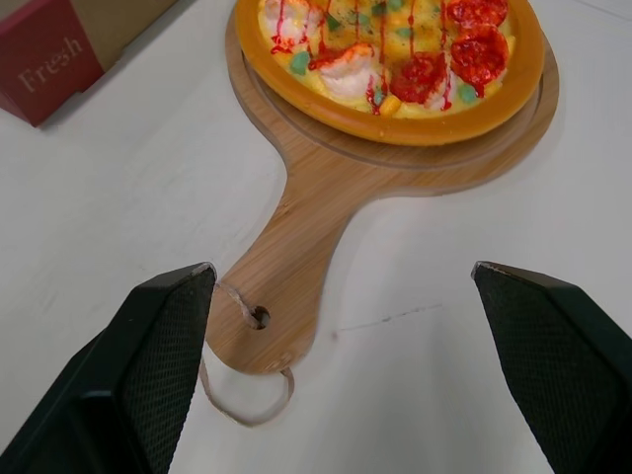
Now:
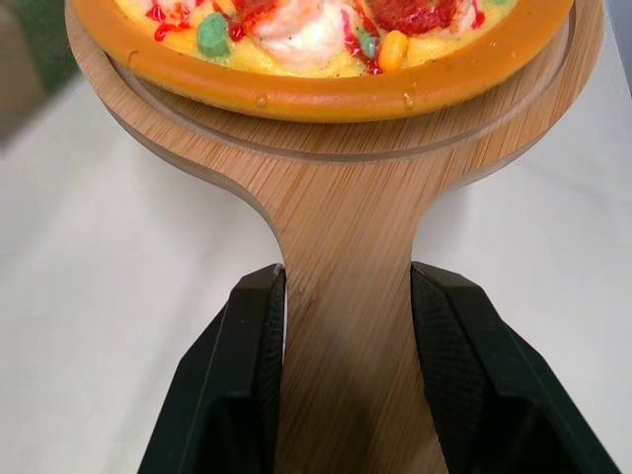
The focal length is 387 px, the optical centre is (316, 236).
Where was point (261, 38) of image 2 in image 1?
moved
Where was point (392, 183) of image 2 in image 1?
moved
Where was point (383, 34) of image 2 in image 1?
moved
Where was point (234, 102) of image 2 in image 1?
moved
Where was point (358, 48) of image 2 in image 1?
moved
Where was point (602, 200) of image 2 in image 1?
out of view
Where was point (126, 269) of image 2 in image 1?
hidden
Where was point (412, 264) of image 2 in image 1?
on the gripper
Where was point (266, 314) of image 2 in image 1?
on the gripper
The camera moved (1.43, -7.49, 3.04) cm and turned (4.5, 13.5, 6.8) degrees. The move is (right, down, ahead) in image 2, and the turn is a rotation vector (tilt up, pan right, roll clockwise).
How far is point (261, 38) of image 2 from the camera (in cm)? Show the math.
Same point in image 1: it moved, so can't triangulate
Depth ≈ 10.1 cm
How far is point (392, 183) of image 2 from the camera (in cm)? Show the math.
Same point in image 1: it moved, so can't triangulate
Depth ≈ 10.4 cm
